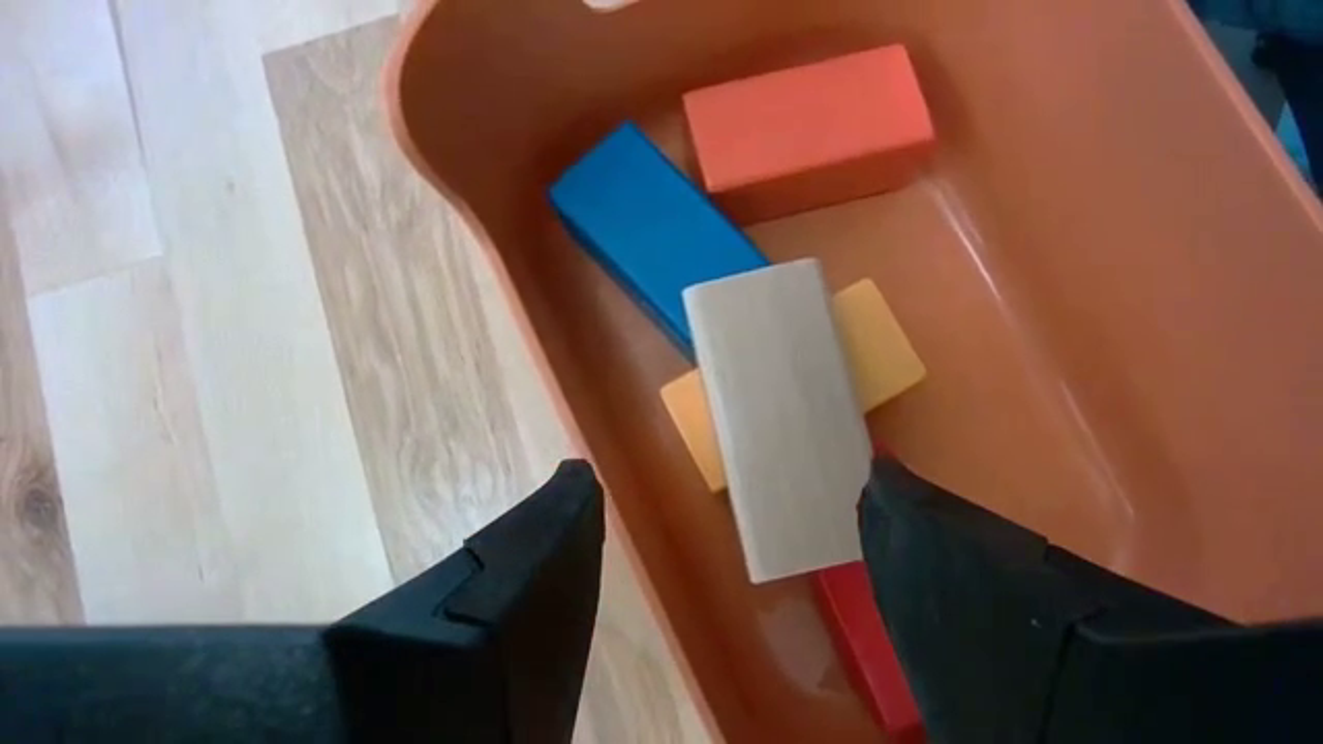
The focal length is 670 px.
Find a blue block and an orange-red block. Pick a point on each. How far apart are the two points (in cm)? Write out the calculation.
Blue block: pixel (645, 224), depth ≈ 16.9 cm
Orange-red block: pixel (811, 133), depth ≈ 17.3 cm
Offset in the image plane ≈ 4.9 cm
Depth offset = 17.3 - 16.9 = 0.4 cm
Distance = √(offset in the image plane² + depth offset²) = √(4.9² + 0.4²) = 4.9 cm
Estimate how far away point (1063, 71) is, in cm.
14.8
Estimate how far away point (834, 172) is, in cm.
17.7
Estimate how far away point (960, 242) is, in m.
0.196
